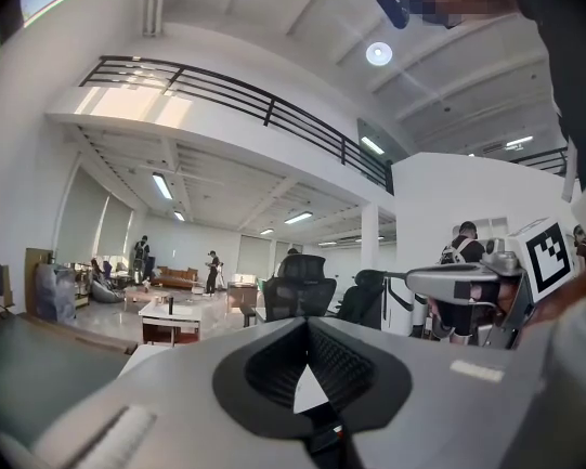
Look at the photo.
| the point at (x=393, y=261) range from camera (meters) | 4.88 |
| depth to the point at (x=293, y=187) (meters) | 3.24 |
| estimated depth of the point at (x=314, y=165) (meters) | 2.29 |
| Euclidean the point at (x=314, y=165)–the point at (x=293, y=187) (meters) | 1.01 |
| closest to lens, the point at (x=304, y=234) or the point at (x=328, y=141) | point at (x=328, y=141) |
| depth of the point at (x=404, y=311) (meters) | 1.69 |
